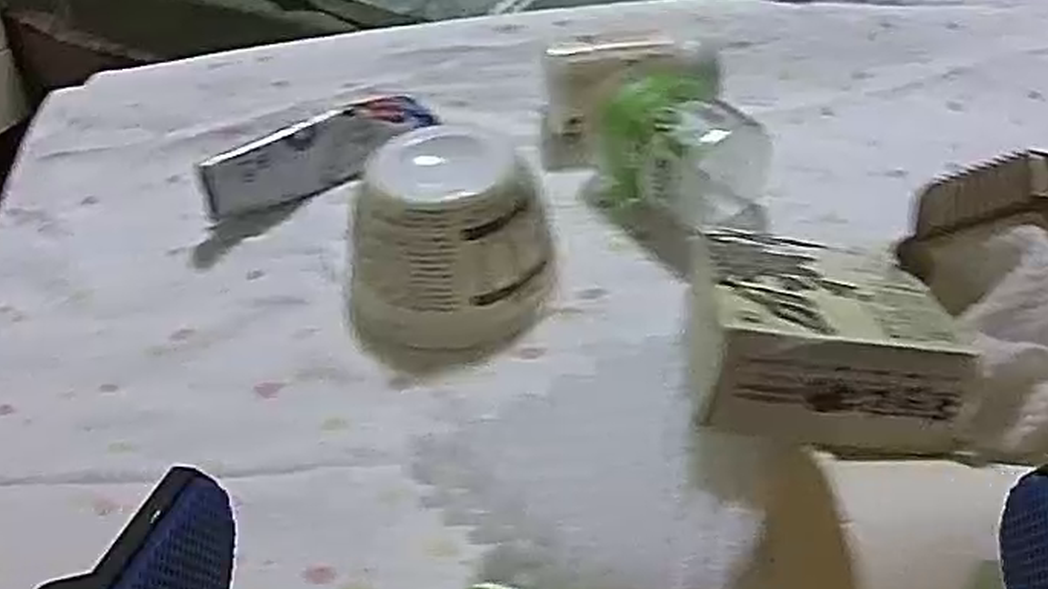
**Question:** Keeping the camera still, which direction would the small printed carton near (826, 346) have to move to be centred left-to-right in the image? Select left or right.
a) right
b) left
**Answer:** b

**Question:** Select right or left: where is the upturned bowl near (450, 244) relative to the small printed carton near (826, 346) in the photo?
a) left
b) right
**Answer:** a

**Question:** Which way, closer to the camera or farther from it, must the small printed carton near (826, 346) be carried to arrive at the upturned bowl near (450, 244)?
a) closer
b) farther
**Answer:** b

